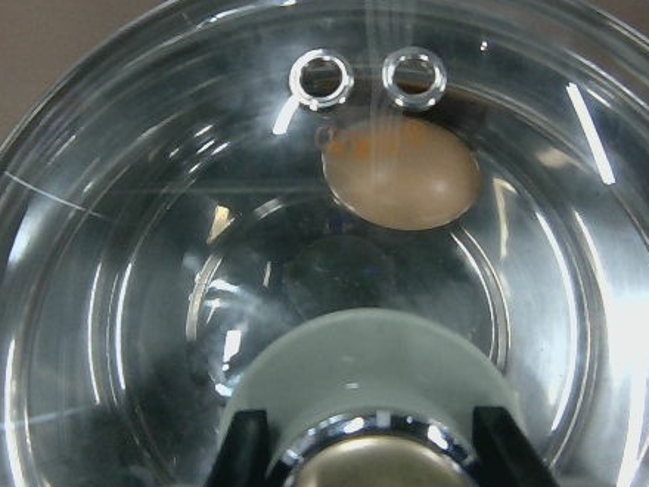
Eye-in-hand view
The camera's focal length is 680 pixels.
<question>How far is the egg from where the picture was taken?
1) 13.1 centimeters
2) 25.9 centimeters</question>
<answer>2</answer>
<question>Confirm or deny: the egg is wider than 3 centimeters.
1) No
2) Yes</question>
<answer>2</answer>
